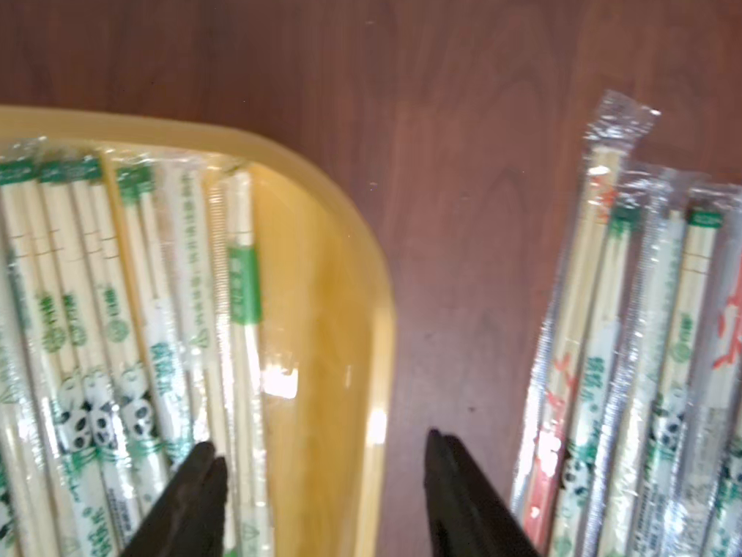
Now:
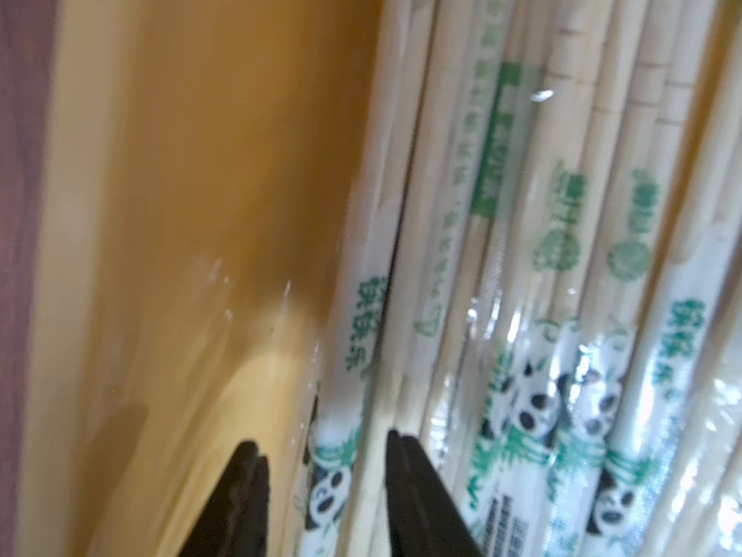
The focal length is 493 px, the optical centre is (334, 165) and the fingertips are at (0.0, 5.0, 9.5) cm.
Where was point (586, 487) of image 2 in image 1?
[157, 467]
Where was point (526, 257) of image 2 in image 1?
[40, 346]
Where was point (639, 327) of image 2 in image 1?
[142, 363]
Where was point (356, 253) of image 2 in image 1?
out of view
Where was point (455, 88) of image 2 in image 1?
out of view
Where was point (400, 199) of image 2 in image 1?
out of view
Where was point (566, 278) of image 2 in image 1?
[85, 349]
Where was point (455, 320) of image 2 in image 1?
[28, 390]
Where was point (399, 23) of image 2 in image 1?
out of view
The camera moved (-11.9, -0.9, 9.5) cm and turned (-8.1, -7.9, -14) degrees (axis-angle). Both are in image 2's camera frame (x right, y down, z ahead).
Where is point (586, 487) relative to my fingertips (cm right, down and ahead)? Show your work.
Same point in image 1: (157, 467)
Lens distortion: small
Without the rotation = (157, 467) rotated by (8.1, 7.9, 14) degrees = (187, 331)
Shift in x = 187 - 586 = -399 px
Pixels from centre = 187 - 334 = -147 px
Depth = (focal length × move right - pixels from centre × move ahead) / shift = (493 × (-11.9) - (-147) × 9.5) / (-399) = (-5866.7 - (-1396.5)) / (-399) = -4470.2 / (-399) = 11.2 cm
Right of the camera ≈ 5.7 cm
Down from the camera ≈ 6.9 cm
From the fingertips = (right, down, depth) - fingertips = (5.7, 6.9, 11.2) - (0.0, 5.0, 9.5) = (5.7, 1.9, 1.7) cm
Between the fingers? no
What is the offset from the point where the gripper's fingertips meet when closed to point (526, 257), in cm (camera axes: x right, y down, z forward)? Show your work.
Same point in image 1: (40, 346)
Lens distortion: small
Without the rotation = (40, 346) rotated by (8.1, 7.9, 14) degrees = (109, 201)
Shift in x = 109 - 526 = -417 px
Pixels from centre = 109 - 334 = -225 px
Depth = (focal length × move right - pixels from centre × move ahead) / shift = (493 × (-11.9) - (-225) × 9.5) / (-417) = (-5866.7 - (-2137.5)) / (-417) = -3729.2 / (-417) = 8.9 cm
Right of the camera = (x - centre x) × depth / focal length = (526 - 334) × 8.9 / 493 = 3.5 cm
Down from the camera = (y - centre y) × depth / focal length = (257 - 165) × 8.9 / 493 = 1.7 cm
From the fingertips = (right, down, depth) - fingertips = (3.5, 1.7, 8.9) - (0.0, 5.0, 9.5) = (3.5, -3.3, -0.6) cm
Between the fingers? no
